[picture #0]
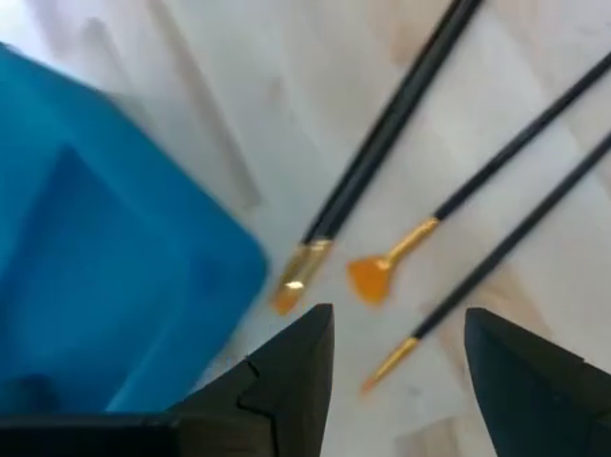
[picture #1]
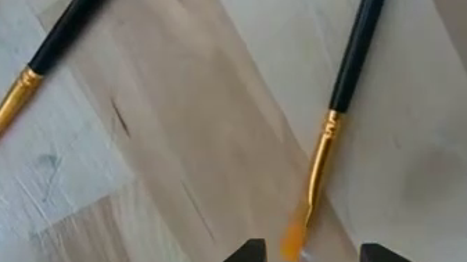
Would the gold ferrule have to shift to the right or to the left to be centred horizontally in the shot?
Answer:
Right.
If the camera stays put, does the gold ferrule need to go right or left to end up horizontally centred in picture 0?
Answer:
Left.
